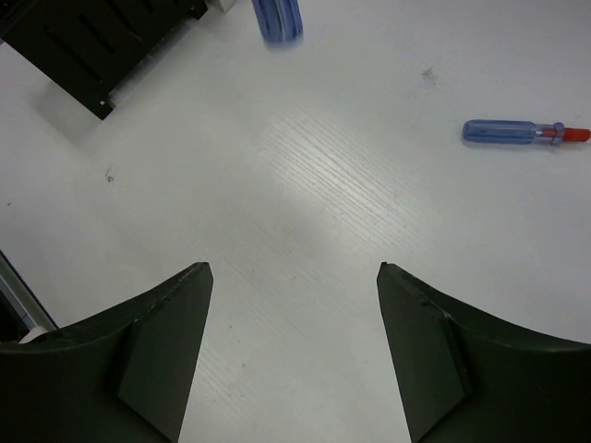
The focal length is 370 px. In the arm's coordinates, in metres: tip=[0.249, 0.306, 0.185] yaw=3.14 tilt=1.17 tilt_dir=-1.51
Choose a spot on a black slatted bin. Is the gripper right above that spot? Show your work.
Black slatted bin: pixel (92, 46)
Going straight down, the gripper lands at: (326, 305)
Gap right in the picture ≈ -0.221 m
Gap up in the picture ≈ 0.251 m
Picture right, in the arm's axes = (cos(yaw), sin(yaw)) = (cos(3.14), sin(3.14)) = (-1.000, 0.002)
Picture up, in the arm's axes = (-sin(yaw), cos(yaw)) = (-0.002, -1.000)
Move = gap right * picture right + gap up * picture up = -0.221 * (-1.000, 0.002) + 0.251 * (-0.002, -1.000) = (0.220, -0.251) m
Goal = tip + move = (0.249, 0.306) + (0.220, -0.251) = (0.469, 0.055) m
Distance to move = sqrt(0.220^2 + (-0.251)^2) = 0.334 m
Lined up (within 0.02 m)? 0.334 >= 0.02, so no
